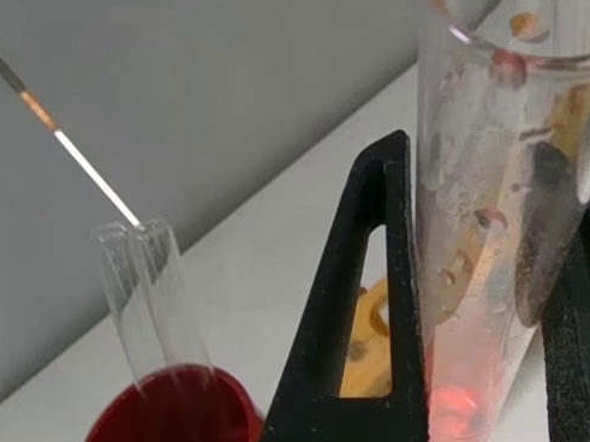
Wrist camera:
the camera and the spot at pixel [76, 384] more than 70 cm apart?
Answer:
nope
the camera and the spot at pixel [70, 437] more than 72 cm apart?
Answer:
nope
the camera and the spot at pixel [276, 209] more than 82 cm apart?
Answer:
nope
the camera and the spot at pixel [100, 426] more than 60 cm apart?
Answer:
nope
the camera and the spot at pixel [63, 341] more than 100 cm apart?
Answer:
nope
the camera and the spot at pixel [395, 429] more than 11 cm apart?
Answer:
nope
